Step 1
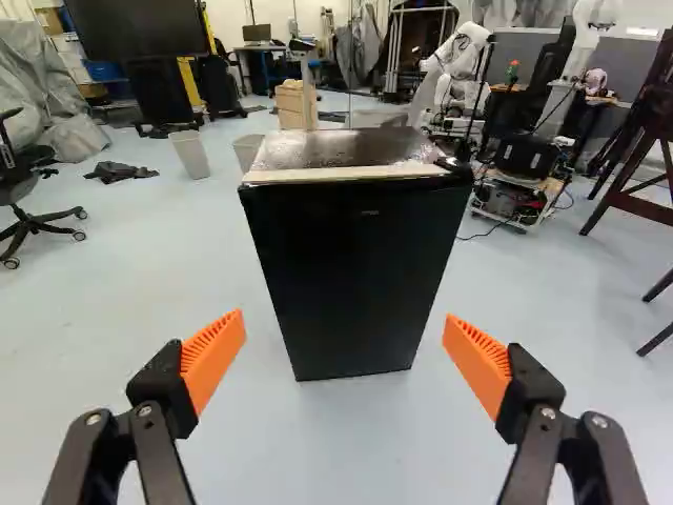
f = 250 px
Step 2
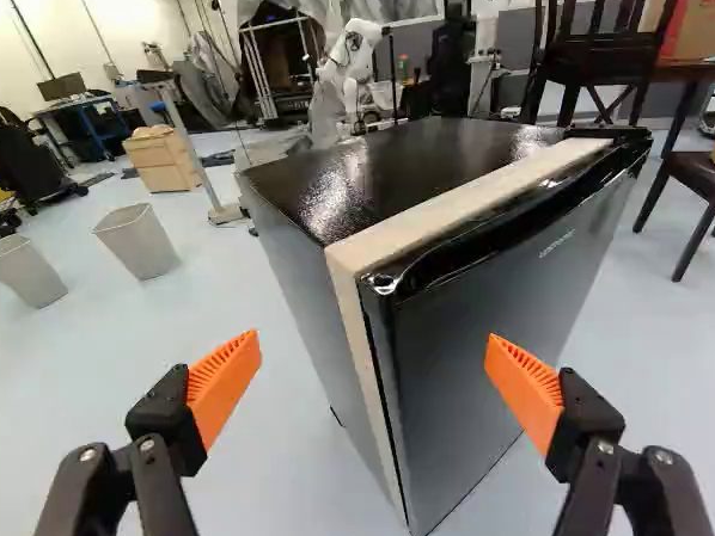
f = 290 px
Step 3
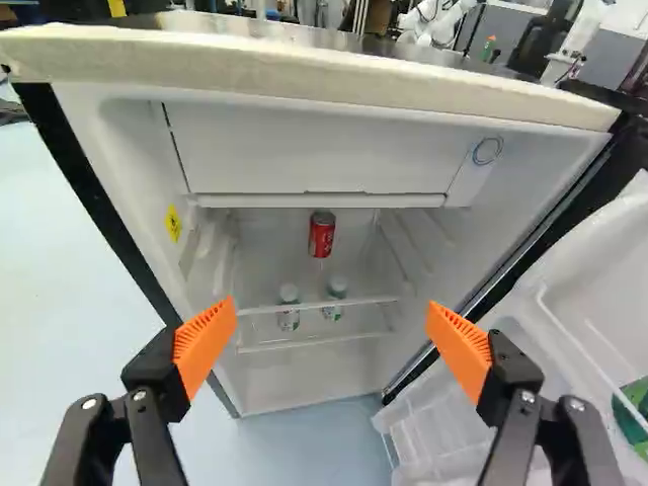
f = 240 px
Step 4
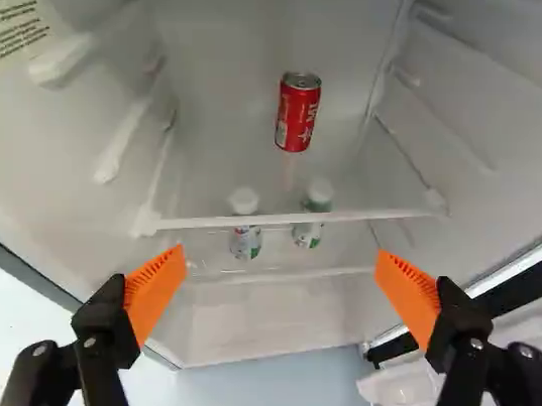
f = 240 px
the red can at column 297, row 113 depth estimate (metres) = 0.33
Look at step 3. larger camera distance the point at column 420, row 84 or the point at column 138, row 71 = point at column 420, row 84
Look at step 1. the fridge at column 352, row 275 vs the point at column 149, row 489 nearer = point at column 149, row 489
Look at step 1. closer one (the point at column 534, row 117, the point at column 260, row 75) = point at column 534, row 117
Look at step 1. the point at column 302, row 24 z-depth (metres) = 6.68
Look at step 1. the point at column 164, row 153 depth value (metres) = 3.27
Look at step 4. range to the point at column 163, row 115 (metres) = 0.37
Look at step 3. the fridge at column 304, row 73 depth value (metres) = 0.14
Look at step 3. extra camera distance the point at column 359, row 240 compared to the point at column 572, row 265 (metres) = 0.53
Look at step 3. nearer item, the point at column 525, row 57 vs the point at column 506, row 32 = point at column 525, row 57
